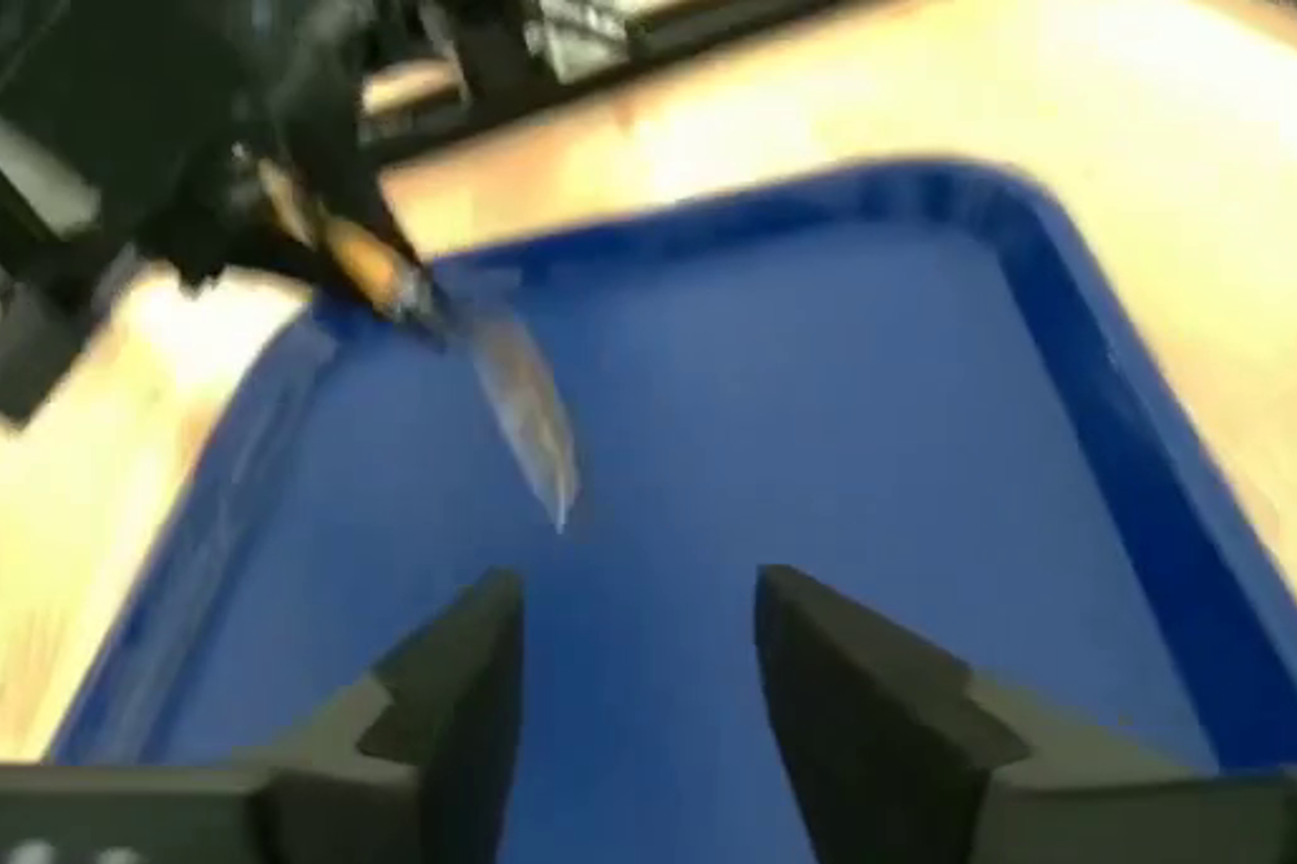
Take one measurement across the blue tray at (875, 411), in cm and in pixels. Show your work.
Actual size: about 34.6 cm
Edge pixels: (76, 706), (1201, 451)
Apparent size = sqrt((1201 - 76)^2 + (706 - 451)^2) = 1154 px
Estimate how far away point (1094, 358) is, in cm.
24.5
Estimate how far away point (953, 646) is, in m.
0.217
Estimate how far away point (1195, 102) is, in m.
0.341
